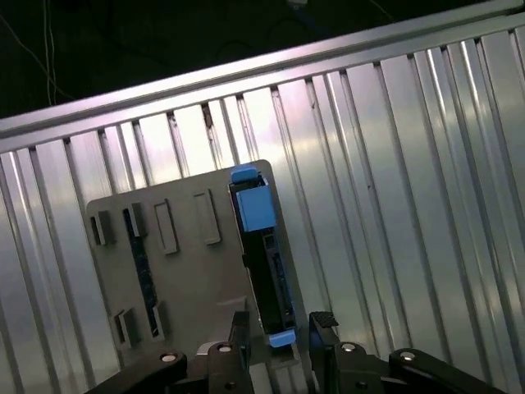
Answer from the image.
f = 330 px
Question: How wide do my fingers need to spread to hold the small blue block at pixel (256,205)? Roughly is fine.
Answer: about 2 centimeters

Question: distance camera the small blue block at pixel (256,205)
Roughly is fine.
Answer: about 20 centimeters

